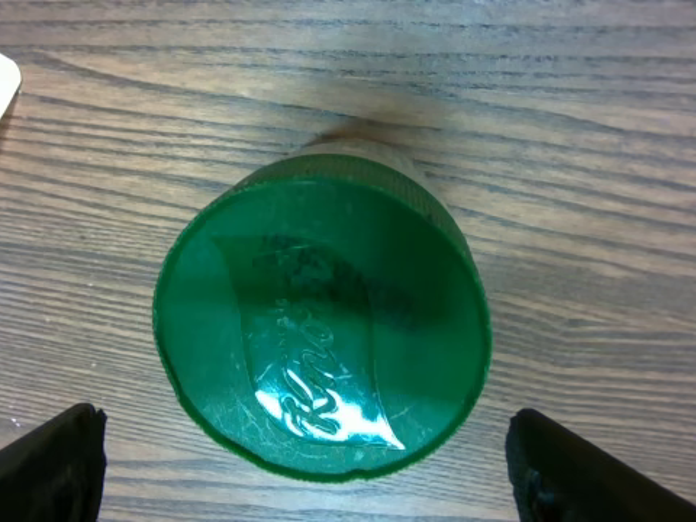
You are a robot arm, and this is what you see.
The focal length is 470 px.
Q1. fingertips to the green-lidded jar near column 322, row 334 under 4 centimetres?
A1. Yes.

